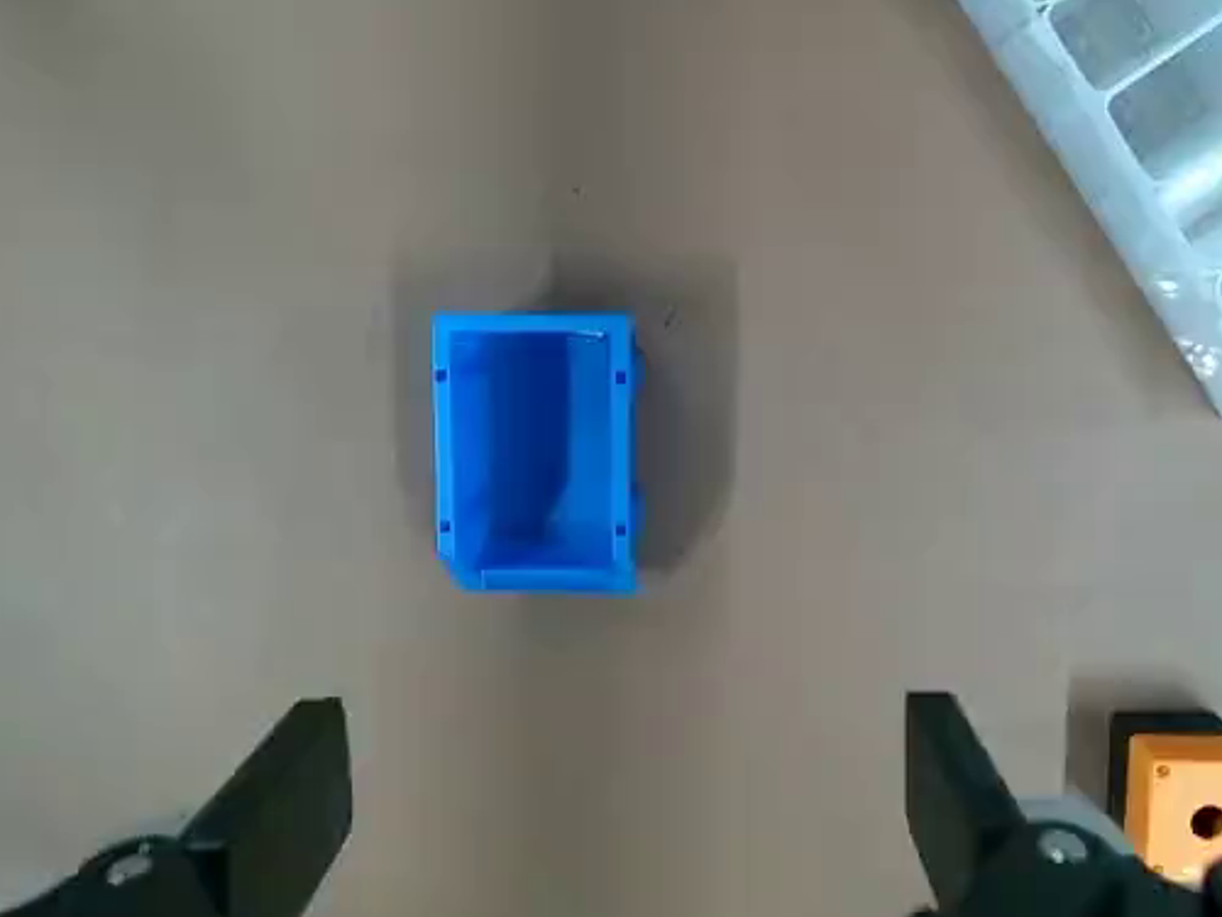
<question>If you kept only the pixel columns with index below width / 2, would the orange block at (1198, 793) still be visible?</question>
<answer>No.</answer>
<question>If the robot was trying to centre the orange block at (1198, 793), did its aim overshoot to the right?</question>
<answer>No.</answer>
